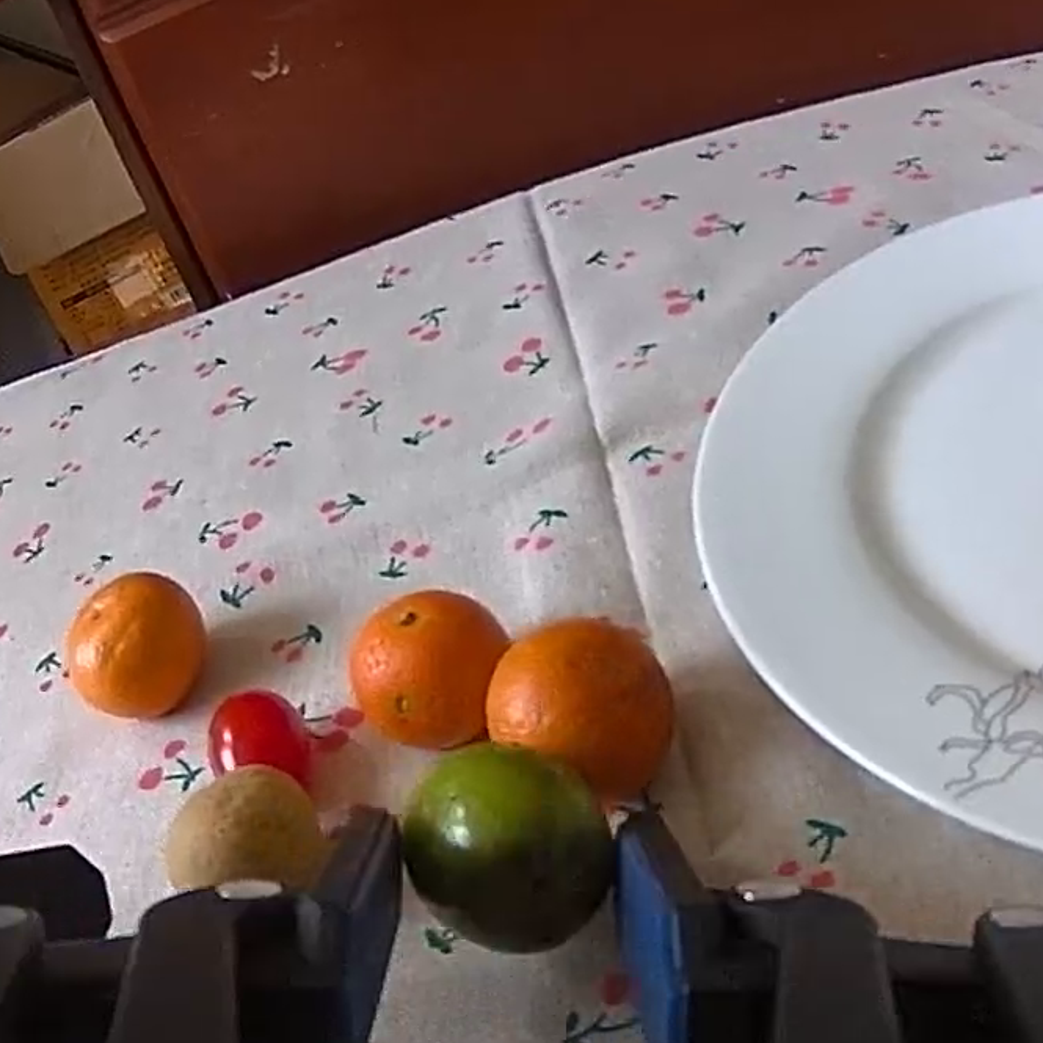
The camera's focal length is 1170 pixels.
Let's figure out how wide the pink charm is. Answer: No pink charm in this image
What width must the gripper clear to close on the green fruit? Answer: 2.7 cm
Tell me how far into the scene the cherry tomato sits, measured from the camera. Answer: 21.3 cm
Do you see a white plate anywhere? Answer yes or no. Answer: Yes
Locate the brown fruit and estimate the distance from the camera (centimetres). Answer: (243, 832), 18.3 cm
